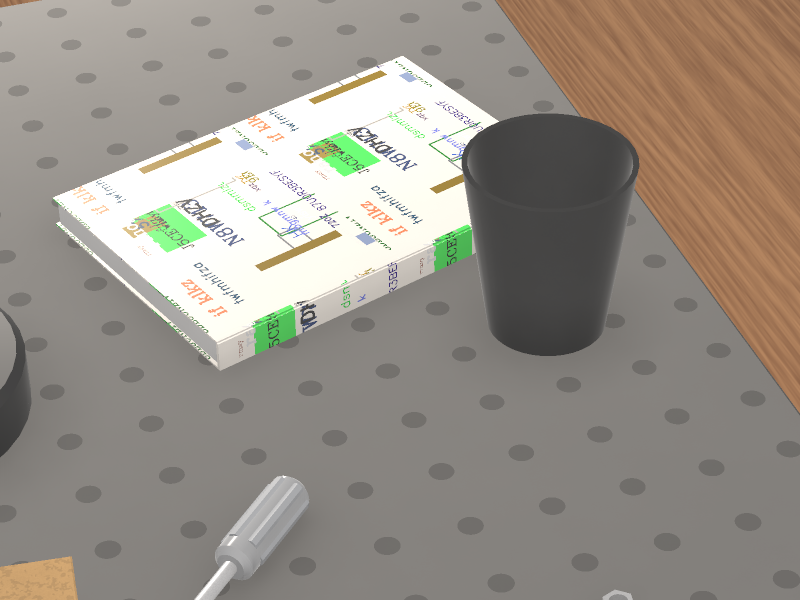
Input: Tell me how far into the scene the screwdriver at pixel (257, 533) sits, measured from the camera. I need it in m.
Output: 1.10
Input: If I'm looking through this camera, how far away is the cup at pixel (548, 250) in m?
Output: 1.18
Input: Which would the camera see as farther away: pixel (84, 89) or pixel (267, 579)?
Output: pixel (84, 89)
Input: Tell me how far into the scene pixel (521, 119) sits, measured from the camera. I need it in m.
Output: 1.23
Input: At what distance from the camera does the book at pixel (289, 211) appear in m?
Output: 1.30
